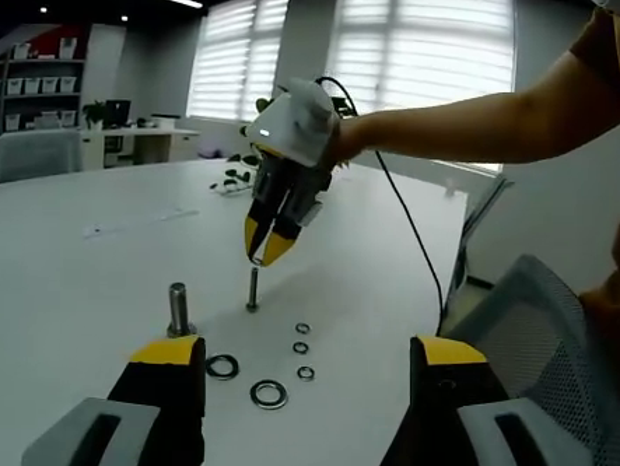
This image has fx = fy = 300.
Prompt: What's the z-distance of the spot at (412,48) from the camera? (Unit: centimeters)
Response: 191cm or so.

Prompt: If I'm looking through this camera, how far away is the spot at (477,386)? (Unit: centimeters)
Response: It's 7cm away.

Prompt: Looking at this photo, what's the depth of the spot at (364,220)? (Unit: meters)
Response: It's about 0.85m away.

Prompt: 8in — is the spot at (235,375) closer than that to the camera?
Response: no

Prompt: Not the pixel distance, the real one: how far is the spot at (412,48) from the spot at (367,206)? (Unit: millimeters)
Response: Around 1731mm, point to point.

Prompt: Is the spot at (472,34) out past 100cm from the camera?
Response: yes

